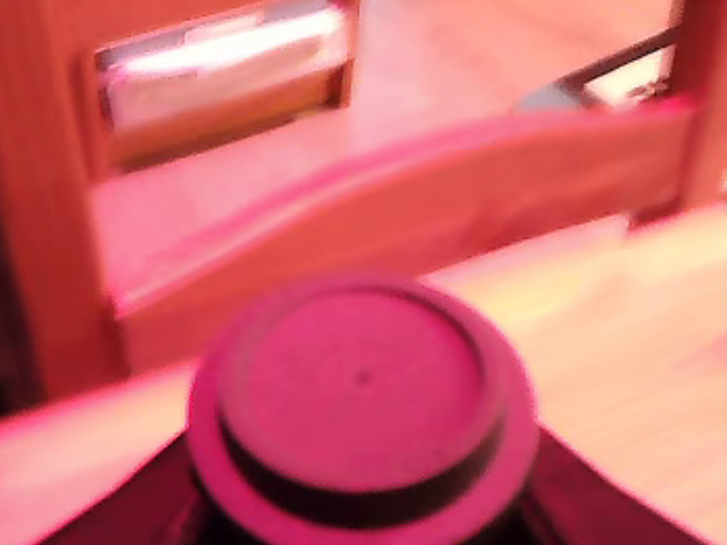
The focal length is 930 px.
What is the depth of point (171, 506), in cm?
9.0
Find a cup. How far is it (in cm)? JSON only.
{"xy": [362, 437], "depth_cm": 8.3}
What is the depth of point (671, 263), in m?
0.186
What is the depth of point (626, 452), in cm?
15.5
